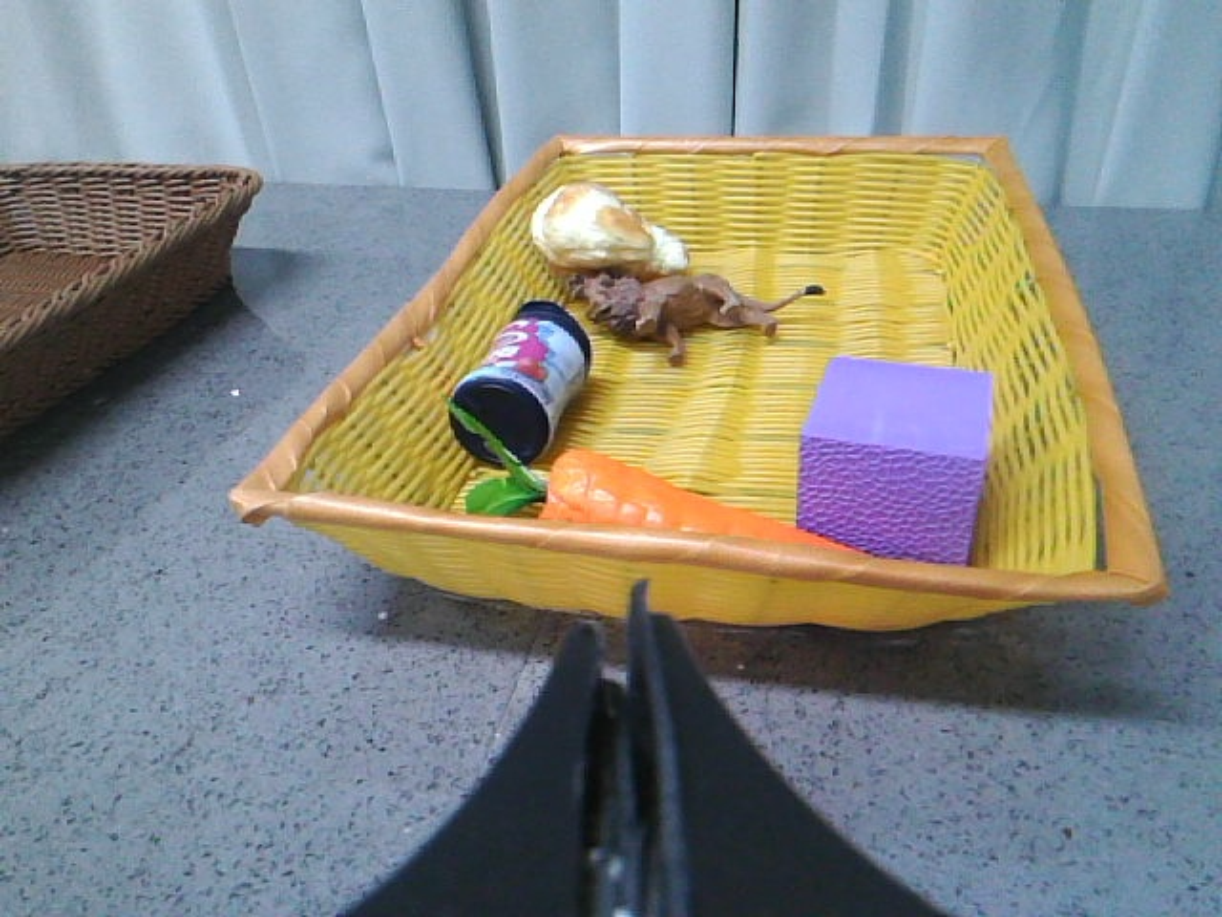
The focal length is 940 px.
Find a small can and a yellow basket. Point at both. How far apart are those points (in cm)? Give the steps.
Small can: at (531, 371), depth ≈ 41.0 cm
Yellow basket: at (923, 234), depth ≈ 57.9 cm
Offset in the image plane ≈ 24.6 cm
Depth offset = 57.9 - 41.0 = 16.9 cm
Total distance = sqrt(offset in the image plane^2 + depth offset^2) = sqrt(24.6^2 + 16.9^2) = 29.8 cm
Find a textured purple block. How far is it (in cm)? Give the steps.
Position in the image: (898, 430)
Edge pixels: (800, 449), (984, 469)
Span in pixels = sqrt((984 - 800)^2 + (469 - 449)^2) = 185 px
Physical span ≈ 5.9 cm
Distance from the camera = focal length * physical span / span in pixels = 940 * 5.9 / 185 = 30.0 cm
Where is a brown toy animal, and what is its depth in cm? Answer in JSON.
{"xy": [646, 310], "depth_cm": 49.1}
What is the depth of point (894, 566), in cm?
27.5
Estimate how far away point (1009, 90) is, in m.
0.662
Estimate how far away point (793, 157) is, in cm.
58.2
